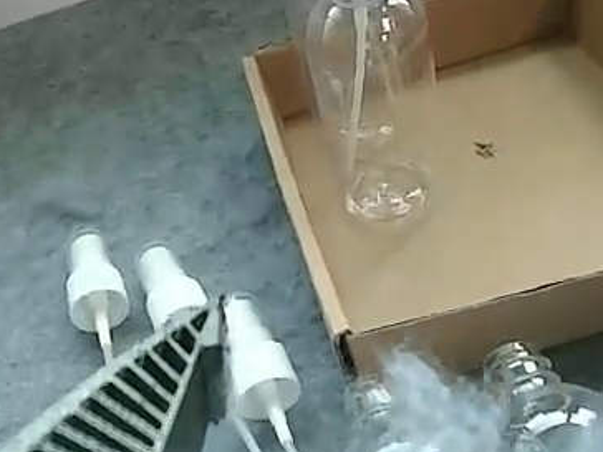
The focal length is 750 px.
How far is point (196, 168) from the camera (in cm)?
33.7
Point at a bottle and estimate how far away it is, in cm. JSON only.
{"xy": [368, 27], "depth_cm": 22.4}
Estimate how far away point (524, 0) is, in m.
0.319
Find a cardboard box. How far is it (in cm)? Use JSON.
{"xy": [597, 151], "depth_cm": 28.5}
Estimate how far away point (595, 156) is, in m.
0.284
